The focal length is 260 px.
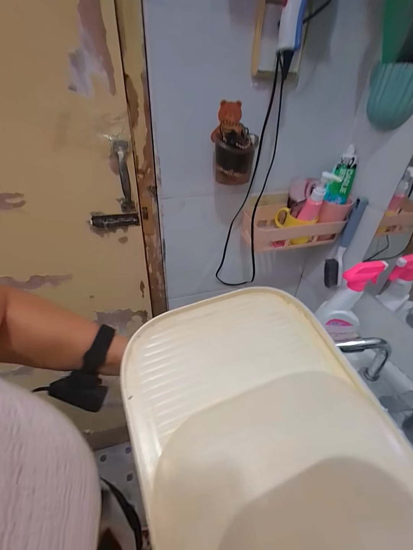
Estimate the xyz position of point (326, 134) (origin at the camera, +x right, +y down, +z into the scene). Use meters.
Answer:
(0.281, -0.331, 0.601)

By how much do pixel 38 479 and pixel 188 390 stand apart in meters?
0.117

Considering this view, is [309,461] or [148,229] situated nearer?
[309,461]

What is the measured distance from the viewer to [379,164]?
513 millimetres

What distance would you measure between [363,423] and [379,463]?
2.8 cm

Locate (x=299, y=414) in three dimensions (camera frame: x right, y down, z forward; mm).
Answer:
(84, 126, 230)

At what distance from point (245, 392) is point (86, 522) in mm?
144

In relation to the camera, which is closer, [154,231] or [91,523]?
[91,523]

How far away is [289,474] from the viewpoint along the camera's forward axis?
20.2 cm

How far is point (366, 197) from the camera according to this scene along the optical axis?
1.798 feet

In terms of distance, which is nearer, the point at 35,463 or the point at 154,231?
the point at 35,463

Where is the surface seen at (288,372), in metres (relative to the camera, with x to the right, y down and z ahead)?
(0.080, 0.095, 0.250)

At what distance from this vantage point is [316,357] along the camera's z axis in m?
0.260

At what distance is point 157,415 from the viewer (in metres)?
0.217

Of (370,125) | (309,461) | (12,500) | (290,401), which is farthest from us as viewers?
(370,125)

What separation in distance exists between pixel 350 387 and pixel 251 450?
0.111 meters

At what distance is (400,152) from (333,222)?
0.541 ft

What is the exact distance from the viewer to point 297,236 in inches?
22.89

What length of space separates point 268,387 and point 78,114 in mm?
496

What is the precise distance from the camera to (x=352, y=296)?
1.747 ft

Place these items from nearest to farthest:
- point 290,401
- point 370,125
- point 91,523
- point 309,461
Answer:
point 91,523, point 309,461, point 290,401, point 370,125

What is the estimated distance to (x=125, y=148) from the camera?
45.5 cm

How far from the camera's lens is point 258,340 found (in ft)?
0.884
